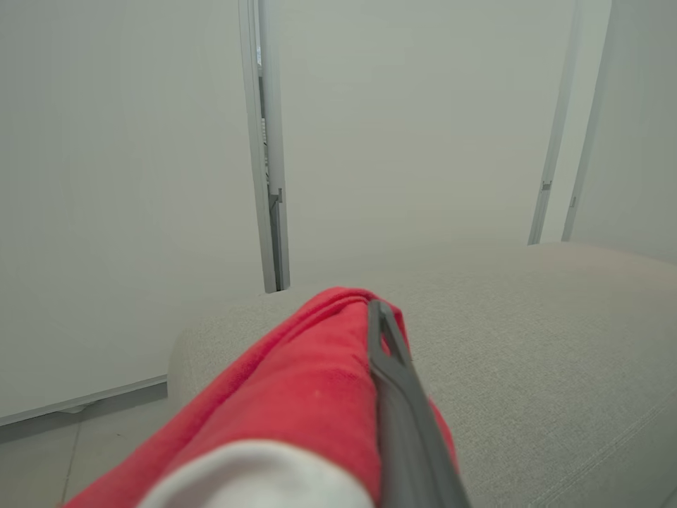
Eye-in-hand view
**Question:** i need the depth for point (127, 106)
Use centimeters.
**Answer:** Approximately 67.6 centimeters.

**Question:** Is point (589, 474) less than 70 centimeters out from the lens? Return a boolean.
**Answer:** True

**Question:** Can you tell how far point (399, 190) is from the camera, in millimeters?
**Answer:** Approximately 1048 millimeters.

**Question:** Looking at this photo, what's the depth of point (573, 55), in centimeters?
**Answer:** Approximately 108.0 centimeters.

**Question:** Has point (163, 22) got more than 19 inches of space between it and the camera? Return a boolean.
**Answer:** True

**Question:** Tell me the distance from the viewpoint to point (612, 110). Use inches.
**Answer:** Approximately 37.7 inches.

